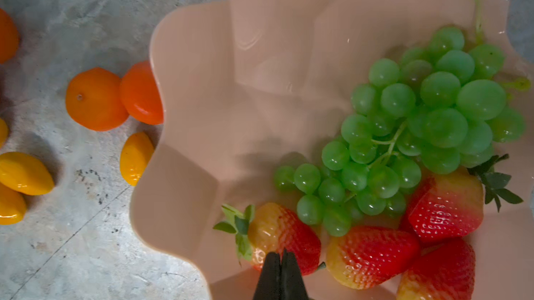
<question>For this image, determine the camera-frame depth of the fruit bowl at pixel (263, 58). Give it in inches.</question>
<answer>Approximately 6.6 in.</answer>
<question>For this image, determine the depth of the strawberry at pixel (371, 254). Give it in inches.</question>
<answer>Approximately 6.0 in.</answer>
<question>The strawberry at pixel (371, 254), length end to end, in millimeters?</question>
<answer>Approximately 57 mm.</answer>
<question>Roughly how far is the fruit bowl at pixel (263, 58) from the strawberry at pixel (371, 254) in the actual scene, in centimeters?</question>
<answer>Approximately 13.8 cm.</answer>
